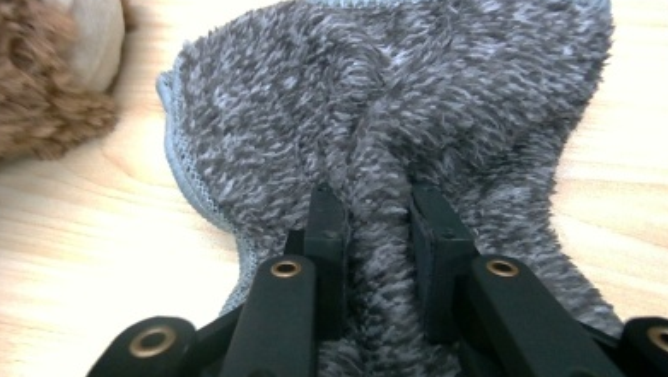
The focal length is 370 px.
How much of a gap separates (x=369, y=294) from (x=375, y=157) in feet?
0.11

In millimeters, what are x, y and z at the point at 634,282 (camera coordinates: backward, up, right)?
(-107, -27, 88)

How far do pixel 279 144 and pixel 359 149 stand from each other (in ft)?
0.07

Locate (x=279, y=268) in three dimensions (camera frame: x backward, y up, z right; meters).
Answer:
(-0.071, -0.015, -0.010)

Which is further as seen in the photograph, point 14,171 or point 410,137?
point 14,171

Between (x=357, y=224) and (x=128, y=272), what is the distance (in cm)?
8.0

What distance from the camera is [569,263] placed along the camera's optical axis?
86mm

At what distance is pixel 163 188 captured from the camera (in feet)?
0.43

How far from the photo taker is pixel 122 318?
0.12 meters

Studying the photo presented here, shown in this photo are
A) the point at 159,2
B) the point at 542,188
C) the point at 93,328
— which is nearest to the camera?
the point at 542,188

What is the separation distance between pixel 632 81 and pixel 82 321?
0.20 metres

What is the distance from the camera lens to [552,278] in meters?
0.09

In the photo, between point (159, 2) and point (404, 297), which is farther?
point (159, 2)

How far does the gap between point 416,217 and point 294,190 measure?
3.1 cm

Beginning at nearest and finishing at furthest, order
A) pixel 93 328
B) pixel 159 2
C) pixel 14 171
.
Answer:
pixel 93 328, pixel 14 171, pixel 159 2

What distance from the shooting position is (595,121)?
12.6 centimetres

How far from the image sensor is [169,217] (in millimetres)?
126

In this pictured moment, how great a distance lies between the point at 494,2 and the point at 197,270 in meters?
0.12

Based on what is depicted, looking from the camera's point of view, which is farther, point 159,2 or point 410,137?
point 159,2

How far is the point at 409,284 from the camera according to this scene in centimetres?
8.4

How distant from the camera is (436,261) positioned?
0.07 m

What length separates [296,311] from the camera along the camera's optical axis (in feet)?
0.19

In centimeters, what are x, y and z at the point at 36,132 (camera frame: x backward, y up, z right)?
(-12.3, 1.9, -9.8)
